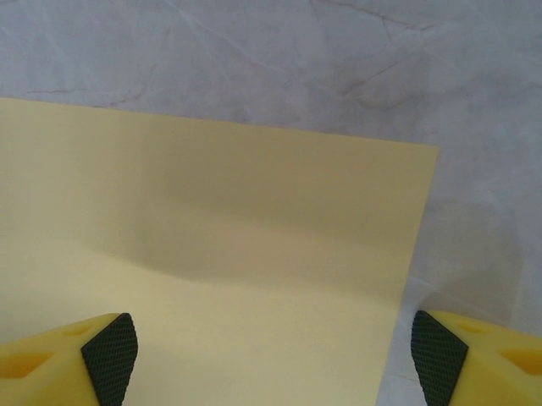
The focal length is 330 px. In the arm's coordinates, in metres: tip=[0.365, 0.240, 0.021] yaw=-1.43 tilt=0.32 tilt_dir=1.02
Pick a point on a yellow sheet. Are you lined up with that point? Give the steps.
Yellow sheet: pixel (252, 245)
Going straight down, the gripper lands at: (280, 309)
Offset right in the picture ≈ -0.007 m
Offset up in the picture ≈ 0.020 m
Picture right, in the arm's axes = (cos(yaw), sin(yaw)) = (cos(-1.43), sin(-1.43)) = (0.140, -0.990)
Picture up, in the arm's axes = (-sin(yaw), cos(yaw)) = (0.990, 0.140)
Move = offset right × picture right + offset up × picture up = -0.007 × (0.140, -0.990) + 0.020 × (0.990, 0.140) = (0.019, 0.010) m
Target = tip + move = (0.365, 0.240) + (0.019, 0.010) = (0.384, 0.250) m
Distance to move = √(0.019² + 0.010²) = 0.021 m
Lined up (within 0.02 m)? 0.021 ≥ 0.02, so no
